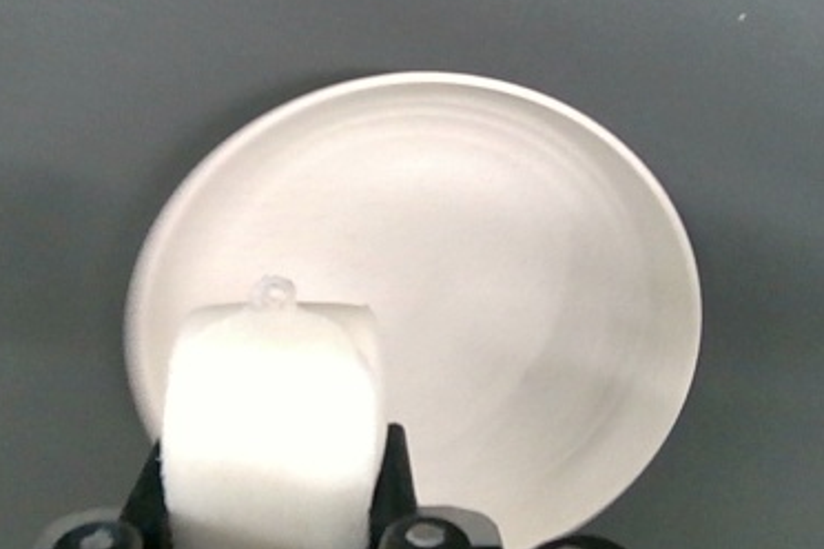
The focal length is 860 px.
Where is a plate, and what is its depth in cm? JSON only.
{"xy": [512, 275], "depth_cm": 31.5}
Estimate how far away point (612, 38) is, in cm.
28.9
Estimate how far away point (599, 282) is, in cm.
31.4
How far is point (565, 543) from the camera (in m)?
0.114
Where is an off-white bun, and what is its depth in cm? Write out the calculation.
Position in the image: (271, 423)
Opposite edges: (165, 494), (373, 494)
Size in the image = 373 − 165 = 208 px
Actual size ≈ 3.3 cm
Depth = focal length × actual size ÷ size in the image = 860 × 3.3 ÷ 208 = 13.6 cm
